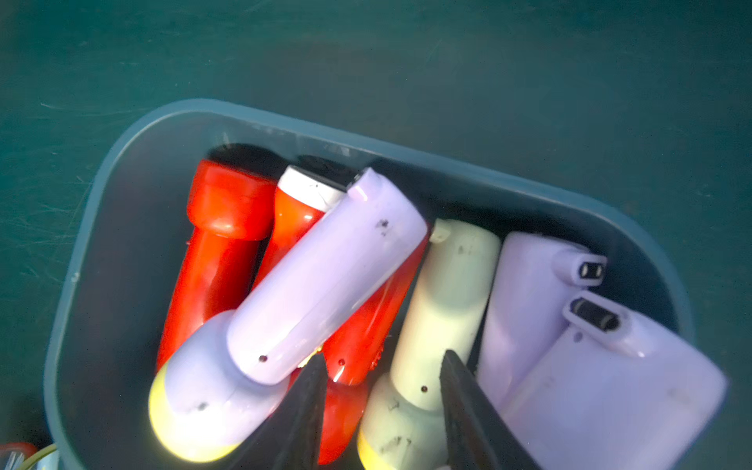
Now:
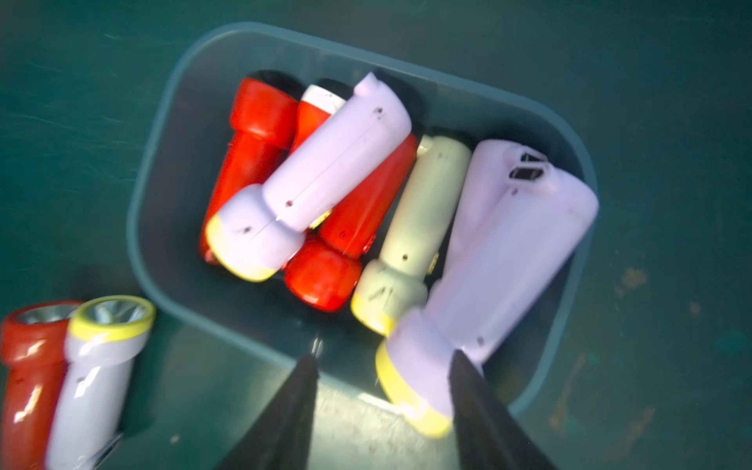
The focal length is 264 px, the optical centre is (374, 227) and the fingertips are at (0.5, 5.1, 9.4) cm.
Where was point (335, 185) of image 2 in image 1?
[326, 325]
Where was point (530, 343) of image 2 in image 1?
out of view
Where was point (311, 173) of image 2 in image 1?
[292, 314]
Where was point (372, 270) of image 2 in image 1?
[382, 401]
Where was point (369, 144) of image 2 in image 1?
[370, 267]
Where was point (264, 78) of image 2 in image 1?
[228, 152]
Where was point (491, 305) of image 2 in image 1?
out of view
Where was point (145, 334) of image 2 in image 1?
out of view
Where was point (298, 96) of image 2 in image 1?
[273, 176]
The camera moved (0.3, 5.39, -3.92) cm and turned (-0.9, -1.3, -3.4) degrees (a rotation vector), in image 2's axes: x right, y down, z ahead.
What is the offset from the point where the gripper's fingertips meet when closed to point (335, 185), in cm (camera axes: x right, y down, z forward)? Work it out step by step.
Match in image 1: (326, 325)
Lens distortion: small
Without the rotation = (326, 325) rotated by (0.9, 1.3, 3.4) degrees = (327, 317)
Disparity in y = 317 - 185 = 132 px
Pixels from centre = 317 - 227 = 90 px
Depth = (focal length * move down - pixels from centre * move ahead) / disparity = (264 * 5.39 - 90 * (-3.92)) / 132 = (1422.96 - (-352.8)) / 132 = 1775.76 / 132 = 13.5 cm
Right of the camera: about -1.9 cm
Down from the camera: about -2.0 cm
Offset = (right, down, depth) - fingertips = (-1.9, -2.0, 13.5) - (0.5, 5.1, 9.4) = (-2.4, -7.1, 4.1) cm
Would closing now pinch that exact spot? no
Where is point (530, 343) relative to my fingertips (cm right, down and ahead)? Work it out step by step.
Match in image 1: out of view, so can't triangulate
Estimated depth: about 13.5 cm
Right of the camera: about 8.0 cm
Down from the camera: about 5.5 cm
Offset = (right, down, depth) - fingertips = (8.0, 5.5, 13.5) - (0.5, 5.1, 9.4) = (7.5, 0.4, 4.1) cm
Would closing now pinch that exact spot? no
